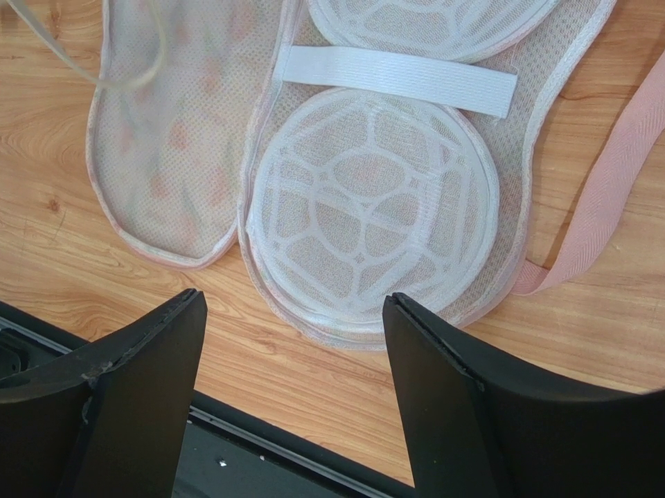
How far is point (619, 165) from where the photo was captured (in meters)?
0.240

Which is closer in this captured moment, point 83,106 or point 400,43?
point 400,43

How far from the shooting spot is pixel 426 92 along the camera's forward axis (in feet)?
0.823

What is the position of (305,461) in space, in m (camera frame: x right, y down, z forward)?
(-0.020, 0.153, 0.320)

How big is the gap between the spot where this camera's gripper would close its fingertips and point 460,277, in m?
0.135

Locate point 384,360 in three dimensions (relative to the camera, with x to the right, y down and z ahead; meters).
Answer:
(0.033, 0.072, 0.293)

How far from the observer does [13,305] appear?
0.436m

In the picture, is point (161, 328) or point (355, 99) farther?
point (355, 99)

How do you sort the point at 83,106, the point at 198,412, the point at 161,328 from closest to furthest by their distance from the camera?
1. the point at 161,328
2. the point at 198,412
3. the point at 83,106

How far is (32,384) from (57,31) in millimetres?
441

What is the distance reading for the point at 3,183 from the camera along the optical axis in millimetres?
430

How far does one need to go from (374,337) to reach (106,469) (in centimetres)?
20.5

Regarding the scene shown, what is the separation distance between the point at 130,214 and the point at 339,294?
7.85 inches

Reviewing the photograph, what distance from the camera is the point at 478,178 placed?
0.825 ft

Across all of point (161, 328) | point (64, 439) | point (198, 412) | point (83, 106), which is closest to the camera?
point (64, 439)

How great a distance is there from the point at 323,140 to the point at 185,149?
12.4cm

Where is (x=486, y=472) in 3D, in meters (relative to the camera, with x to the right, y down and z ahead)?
(0.024, 0.035, 0.071)

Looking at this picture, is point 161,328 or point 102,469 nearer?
point 102,469

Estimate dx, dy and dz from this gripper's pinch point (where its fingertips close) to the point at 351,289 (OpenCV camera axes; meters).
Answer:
(0.025, 0.009, 0.136)

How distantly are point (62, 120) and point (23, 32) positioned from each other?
104 mm

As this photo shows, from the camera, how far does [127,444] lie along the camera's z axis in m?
0.083

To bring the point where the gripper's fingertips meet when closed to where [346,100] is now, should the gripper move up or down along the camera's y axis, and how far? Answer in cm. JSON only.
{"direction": "up", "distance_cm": 10.5}

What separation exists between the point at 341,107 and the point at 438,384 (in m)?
0.210

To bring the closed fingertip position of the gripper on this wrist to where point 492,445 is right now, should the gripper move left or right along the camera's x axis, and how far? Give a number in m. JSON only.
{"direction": "right", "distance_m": 0.038}

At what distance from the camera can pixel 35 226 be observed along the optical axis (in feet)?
1.360

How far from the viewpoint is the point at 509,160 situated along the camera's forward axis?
256mm

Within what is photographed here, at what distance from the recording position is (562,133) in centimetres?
24.9
